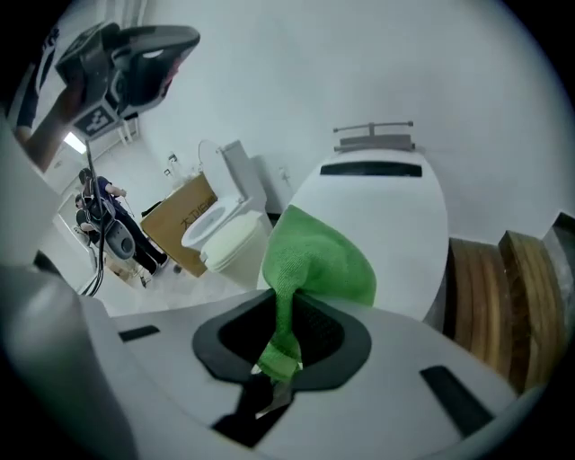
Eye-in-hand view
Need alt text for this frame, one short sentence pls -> A gripper holds a green cloth in a white room with a toilet and people in the background.
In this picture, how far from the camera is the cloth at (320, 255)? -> 11 centimeters.
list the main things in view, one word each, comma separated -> cloth, gripper, toilet, cardboard, people, wall
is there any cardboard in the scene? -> Yes, behind the toilet.
